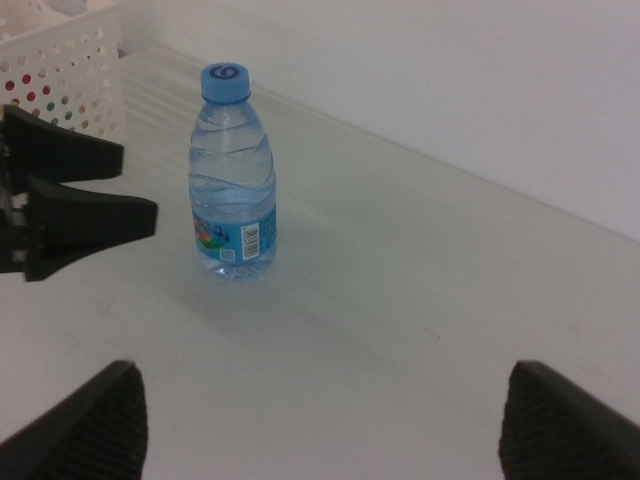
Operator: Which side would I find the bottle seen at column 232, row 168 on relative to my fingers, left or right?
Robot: Looks like left.
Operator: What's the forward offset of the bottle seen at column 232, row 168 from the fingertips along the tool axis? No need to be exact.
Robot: Around 12 inches forward.
